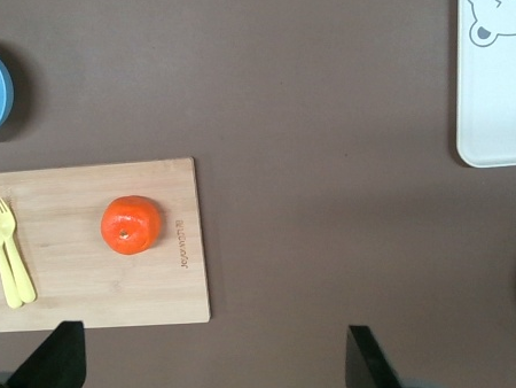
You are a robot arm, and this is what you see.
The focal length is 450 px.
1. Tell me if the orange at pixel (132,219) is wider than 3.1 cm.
Yes
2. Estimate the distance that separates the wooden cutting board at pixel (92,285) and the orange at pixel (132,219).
15.1 cm
